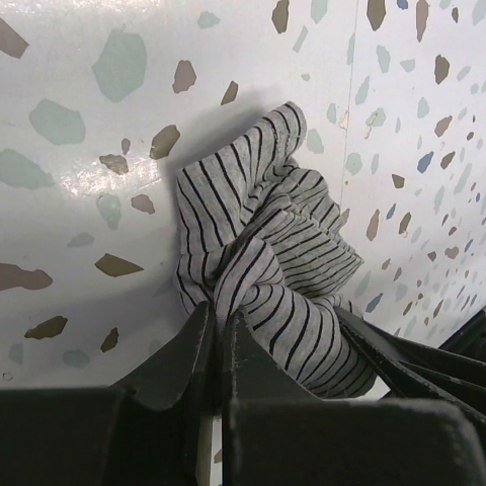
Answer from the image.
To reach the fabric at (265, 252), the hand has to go right.
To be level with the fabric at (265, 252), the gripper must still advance 18 mm.
